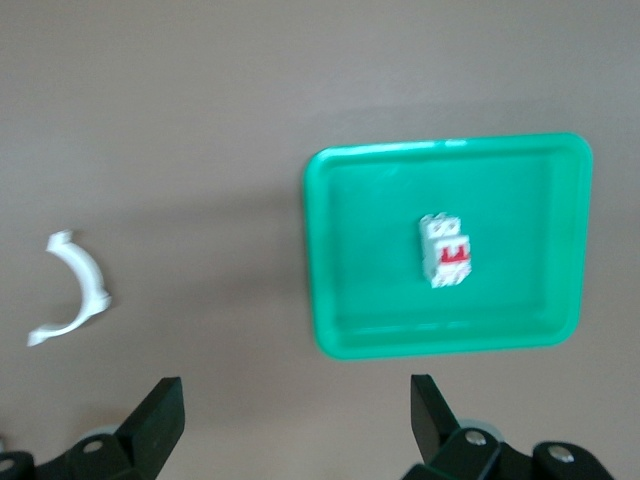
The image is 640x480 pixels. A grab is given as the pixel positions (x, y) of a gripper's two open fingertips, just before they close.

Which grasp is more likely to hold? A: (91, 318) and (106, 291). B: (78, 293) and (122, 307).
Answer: B

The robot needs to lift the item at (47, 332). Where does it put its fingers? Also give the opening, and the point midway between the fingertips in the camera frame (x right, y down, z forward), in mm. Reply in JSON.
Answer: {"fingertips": [[82, 299], [115, 310]], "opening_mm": 44, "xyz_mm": [-286, 81, 492]}

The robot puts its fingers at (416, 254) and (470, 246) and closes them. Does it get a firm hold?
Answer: Yes

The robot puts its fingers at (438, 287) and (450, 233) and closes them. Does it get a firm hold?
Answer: No

